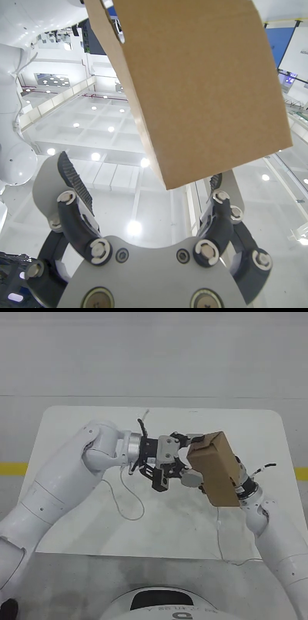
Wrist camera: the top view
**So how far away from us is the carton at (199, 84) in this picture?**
I'd estimate 7.7 centimetres.

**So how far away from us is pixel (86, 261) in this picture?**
I'd estimate 5.7 centimetres.

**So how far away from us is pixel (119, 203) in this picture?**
I'd estimate 444.5 centimetres.

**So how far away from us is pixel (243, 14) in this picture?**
I'd estimate 6.9 centimetres.

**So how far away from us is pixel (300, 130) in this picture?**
I'd estimate 448.2 centimetres.

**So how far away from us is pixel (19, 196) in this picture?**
I'd estimate 437.4 centimetres.

